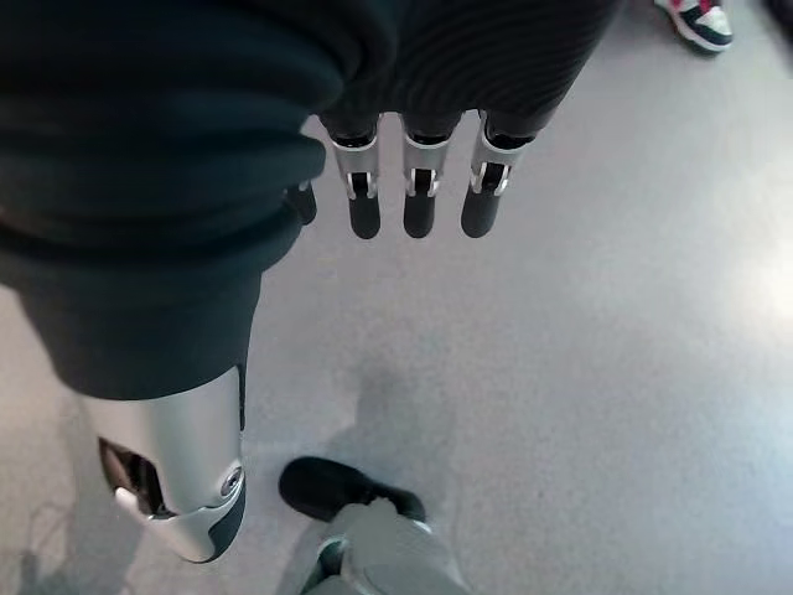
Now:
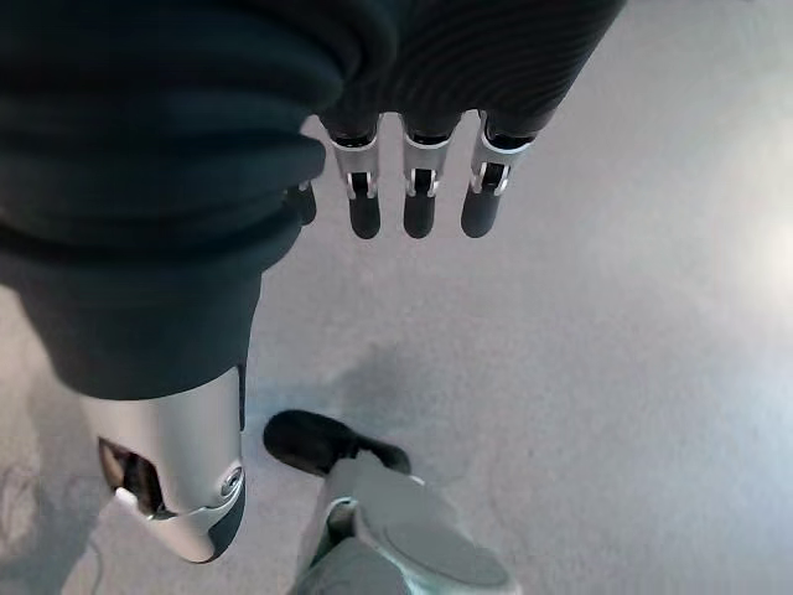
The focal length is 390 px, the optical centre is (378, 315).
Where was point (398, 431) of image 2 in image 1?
[409, 473]
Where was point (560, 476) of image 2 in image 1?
[571, 517]
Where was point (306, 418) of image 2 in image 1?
[320, 464]
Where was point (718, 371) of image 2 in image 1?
[712, 408]
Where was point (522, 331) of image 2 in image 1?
[526, 372]
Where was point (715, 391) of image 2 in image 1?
[711, 427]
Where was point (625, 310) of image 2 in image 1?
[621, 351]
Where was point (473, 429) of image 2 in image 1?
[484, 471]
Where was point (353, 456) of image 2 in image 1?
[367, 503]
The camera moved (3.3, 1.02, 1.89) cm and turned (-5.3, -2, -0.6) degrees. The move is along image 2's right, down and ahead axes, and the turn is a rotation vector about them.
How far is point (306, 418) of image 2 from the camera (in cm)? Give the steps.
In image 1: (320, 464)
Lens distortion: small
Without the rotation = (320, 464) rotated by (5.3, 2, 0.6) degrees = (334, 423)
Disparity in x = 334 - 306 = 28 px
Pixels from centre = 334 - 378 = -44 px
Depth = (focal length * move right - pixels from centre * move ahead) / disparity = (390 * 3.3 - (-44) * 1.89) / 28 = (1287 - (-83.16)) / 28 = 1370.16 / 28 = 48.9 cm
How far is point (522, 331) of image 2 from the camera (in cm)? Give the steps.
In image 1: (526, 372)
Lens distortion: small
Without the rotation = (526, 372) rotated by (5.3, 2, 0.6) degrees = (540, 338)
Disparity in x = 540 - 522 = 18 px
Pixels from centre = 540 - 378 = 162 px
Depth = (focal length * move right - pixels from centre * move ahead) / disparity = (390 * 3.3 - 162 * 1.89) / 18 = (1287 - 306.18) / 18 = 980.82 / 18 = 54.5 cm
